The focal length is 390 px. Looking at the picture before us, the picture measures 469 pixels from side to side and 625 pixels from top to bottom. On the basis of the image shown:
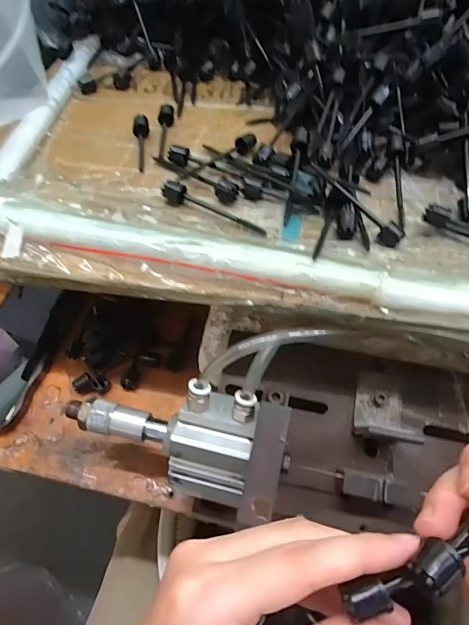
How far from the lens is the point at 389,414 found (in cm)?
29.7

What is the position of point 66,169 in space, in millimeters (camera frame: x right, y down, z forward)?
(-142, -121, 329)

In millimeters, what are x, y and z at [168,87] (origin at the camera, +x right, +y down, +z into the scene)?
(-67, -231, 400)

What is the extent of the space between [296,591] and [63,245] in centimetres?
24.7

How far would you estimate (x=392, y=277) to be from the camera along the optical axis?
24.2 centimetres

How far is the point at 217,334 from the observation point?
34.5cm

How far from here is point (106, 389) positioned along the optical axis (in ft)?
1.185

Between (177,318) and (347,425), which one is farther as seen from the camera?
(177,318)

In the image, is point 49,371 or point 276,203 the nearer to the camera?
point 276,203

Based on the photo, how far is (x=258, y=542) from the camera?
0.157 meters

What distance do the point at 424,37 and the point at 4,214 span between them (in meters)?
0.357

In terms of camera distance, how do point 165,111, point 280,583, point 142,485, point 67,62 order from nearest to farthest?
point 280,583 → point 142,485 → point 165,111 → point 67,62

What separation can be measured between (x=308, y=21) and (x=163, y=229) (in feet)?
0.727

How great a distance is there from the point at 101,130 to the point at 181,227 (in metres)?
0.160

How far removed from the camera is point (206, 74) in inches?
16.02

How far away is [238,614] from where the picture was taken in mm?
135

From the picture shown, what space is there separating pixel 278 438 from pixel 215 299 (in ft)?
0.319

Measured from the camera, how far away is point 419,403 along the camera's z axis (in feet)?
0.995

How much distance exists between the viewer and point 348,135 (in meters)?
0.311

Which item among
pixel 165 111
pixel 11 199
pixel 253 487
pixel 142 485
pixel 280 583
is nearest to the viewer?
pixel 280 583

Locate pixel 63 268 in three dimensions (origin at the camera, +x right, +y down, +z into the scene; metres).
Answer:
(-0.119, -0.031, 0.272)

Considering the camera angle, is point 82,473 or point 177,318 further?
point 177,318

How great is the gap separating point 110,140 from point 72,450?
0.907ft
